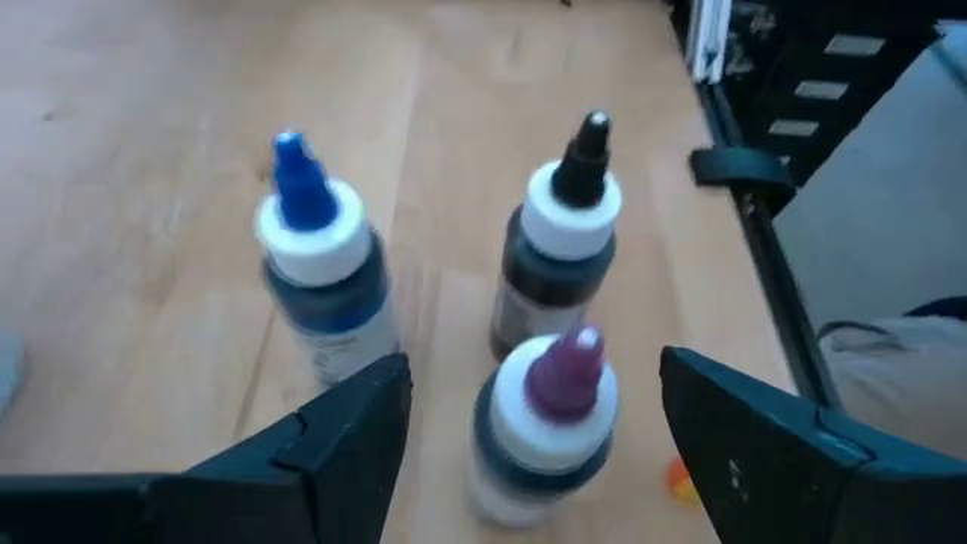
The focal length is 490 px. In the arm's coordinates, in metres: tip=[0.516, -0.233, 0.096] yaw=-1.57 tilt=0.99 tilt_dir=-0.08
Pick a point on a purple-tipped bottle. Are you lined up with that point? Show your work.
Purple-tipped bottle: pixel (547, 411)
Where the gripper would land, going straight down: (532, 363)
Gap right in the image ≈ 0.002 m
Gap up in the image ≈ -0.013 m
Image right, in the arm's axes = (cos(yaw), sin(yaw)) = (cos(-1.57), sin(-1.57)) = (0.001, -1.000)
Image up, in the arm's axes = (-sin(yaw), cos(yaw)) = (1.000, 0.001)
Move = gap right * image right + gap up * image up = 0.002 * (0.001, -1.000) + (-0.013) * (1.000, 0.001) = (-0.013, -0.002) m
New position = tip + move = (0.516, -0.233) + (-0.013, -0.002) = (0.503, -0.235) m
Distance to move = sqrt((-0.013)^2 + (-0.002)^2) = 0.013 m
Lined up (within 0.02 m)? 0.013 < 0.02, so yes
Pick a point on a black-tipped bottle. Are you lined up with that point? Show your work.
Black-tipped bottle: pixel (559, 227)
Where the gripper would land, going straight down: (532, 363)
Gap right in the image ≈ 0.009 m
Gap up in the image ≈ 0.039 m
Image right, in the arm's axes = (cos(yaw), sin(yaw)) = (cos(-1.57), sin(-1.57)) = (0.001, -1.000)
Image up, in the arm's axes = (-sin(yaw), cos(yaw)) = (1.000, 0.001)
Move = gap right * image right + gap up * image up = 0.009 * (0.001, -1.000) + 0.039 * (1.000, 0.001) = (0.039, -0.009) m
New position = tip + move = (0.516, -0.233) + (0.039, -0.009) = (0.555, -0.242) m
Distance to move = sqrt(0.039^2 + (-0.009)^2) = 0.040 m
Lined up (within 0.02 m)? 0.040 >= 0.02, so no
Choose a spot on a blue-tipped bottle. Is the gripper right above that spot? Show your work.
Blue-tipped bottle: pixel (316, 259)
Where the gripper would land, going straight down: (532, 363)
Gap right in the image ≈ -0.052 m
Gap up in the image ≈ 0.026 m
Image right, in the arm's axes = (cos(yaw), sin(yaw)) = (cos(-1.57), sin(-1.57)) = (0.001, -1.000)
Image up, in the arm's axes = (-sin(yaw), cos(yaw)) = (1.000, 0.001)
Move = gap right * image right + gap up * image up = -0.052 * (0.001, -1.000) + 0.026 * (1.000, 0.001) = (0.026, 0.052) m
New position = tip + move = (0.516, -0.233) + (0.026, 0.052) = (0.542, -0.181) m
Distance to move = sqrt(0.026^2 + 0.052^2) = 0.058 m
Lined up (within 0.02 m)? 0.058 >= 0.02, so no
